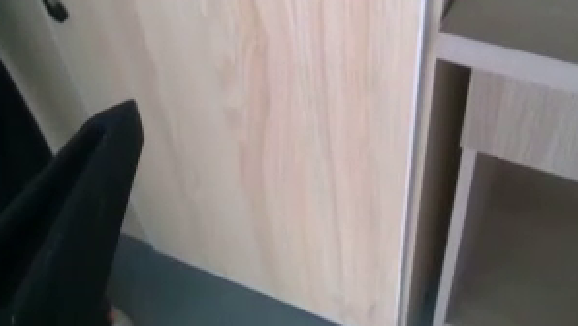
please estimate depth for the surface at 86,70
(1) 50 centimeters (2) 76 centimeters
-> (2)
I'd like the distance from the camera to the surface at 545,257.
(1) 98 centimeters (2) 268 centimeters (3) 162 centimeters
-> (1)
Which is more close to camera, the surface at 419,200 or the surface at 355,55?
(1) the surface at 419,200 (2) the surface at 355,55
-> (2)
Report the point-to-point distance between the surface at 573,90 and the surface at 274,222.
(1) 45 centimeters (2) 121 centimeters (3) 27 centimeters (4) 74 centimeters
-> (1)
